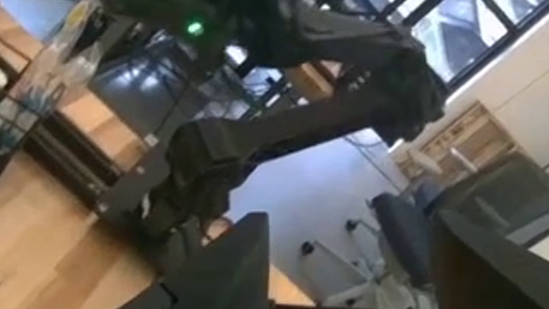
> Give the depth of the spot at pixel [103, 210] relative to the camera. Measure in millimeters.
The spot at pixel [103, 210] sits about 615 millimeters away.
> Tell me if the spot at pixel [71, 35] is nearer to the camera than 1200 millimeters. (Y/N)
Y
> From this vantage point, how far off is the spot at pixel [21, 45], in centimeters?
Close to 74.7 centimeters.
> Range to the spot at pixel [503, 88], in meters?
It's about 4.337 meters away.
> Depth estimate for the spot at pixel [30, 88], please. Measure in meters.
It's about 0.491 meters away.
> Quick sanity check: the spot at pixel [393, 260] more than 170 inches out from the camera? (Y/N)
N
